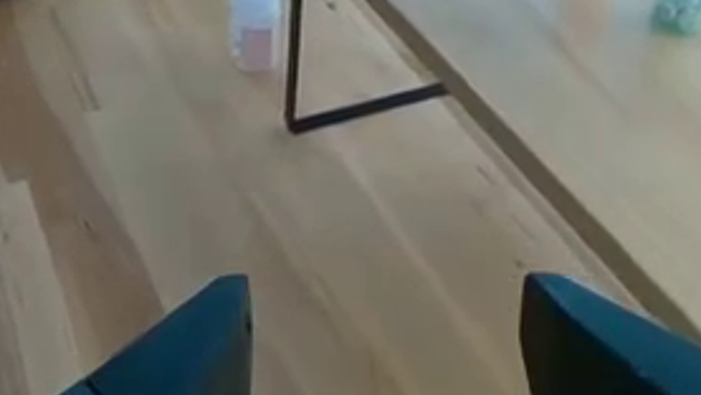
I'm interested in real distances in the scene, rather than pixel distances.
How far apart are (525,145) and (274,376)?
0.167 m

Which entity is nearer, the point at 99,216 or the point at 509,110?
the point at 509,110

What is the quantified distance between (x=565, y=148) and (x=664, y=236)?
48 millimetres

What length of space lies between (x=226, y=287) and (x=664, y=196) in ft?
0.740

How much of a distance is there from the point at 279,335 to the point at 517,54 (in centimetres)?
17.6

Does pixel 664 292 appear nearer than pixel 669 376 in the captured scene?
No

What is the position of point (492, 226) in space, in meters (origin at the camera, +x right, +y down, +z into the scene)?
(0.080, 0.016, 0.473)

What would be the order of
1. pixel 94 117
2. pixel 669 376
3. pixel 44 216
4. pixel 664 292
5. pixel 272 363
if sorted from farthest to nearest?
pixel 94 117 → pixel 44 216 → pixel 272 363 → pixel 664 292 → pixel 669 376

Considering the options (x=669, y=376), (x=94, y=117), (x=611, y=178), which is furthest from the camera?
(x=94, y=117)

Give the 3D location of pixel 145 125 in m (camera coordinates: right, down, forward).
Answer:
(-0.127, -0.045, 0.505)

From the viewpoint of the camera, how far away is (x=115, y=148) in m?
0.487

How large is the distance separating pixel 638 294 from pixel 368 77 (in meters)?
0.325

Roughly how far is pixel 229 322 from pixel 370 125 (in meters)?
0.443

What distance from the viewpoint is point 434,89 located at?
55.5 cm

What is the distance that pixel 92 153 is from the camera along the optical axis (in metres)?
0.482

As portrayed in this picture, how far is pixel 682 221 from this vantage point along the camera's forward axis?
28.2 centimetres

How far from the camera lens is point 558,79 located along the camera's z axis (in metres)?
0.332

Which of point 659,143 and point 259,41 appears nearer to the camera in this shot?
point 659,143

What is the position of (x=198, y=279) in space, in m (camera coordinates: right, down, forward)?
(-0.079, 0.042, 0.425)

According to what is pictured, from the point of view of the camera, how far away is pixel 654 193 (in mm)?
290

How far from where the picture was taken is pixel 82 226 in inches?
17.39

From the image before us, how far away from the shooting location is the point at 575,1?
376mm

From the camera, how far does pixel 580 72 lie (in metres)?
0.337
